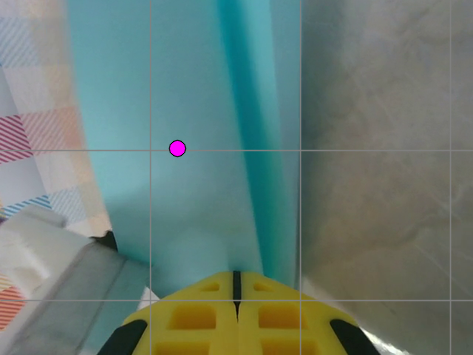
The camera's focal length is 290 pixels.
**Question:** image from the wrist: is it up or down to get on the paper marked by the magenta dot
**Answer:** up

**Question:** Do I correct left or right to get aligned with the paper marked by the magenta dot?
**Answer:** left

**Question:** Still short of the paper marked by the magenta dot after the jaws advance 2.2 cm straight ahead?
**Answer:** No

